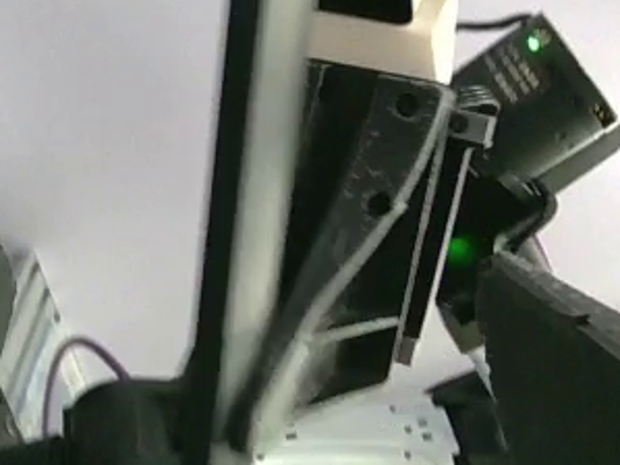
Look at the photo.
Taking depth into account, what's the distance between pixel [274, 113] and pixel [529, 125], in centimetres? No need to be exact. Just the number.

18

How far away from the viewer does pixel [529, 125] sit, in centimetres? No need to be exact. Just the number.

32

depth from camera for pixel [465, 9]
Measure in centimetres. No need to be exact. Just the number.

74

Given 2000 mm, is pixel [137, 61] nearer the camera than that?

Yes

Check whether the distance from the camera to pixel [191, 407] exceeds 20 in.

No

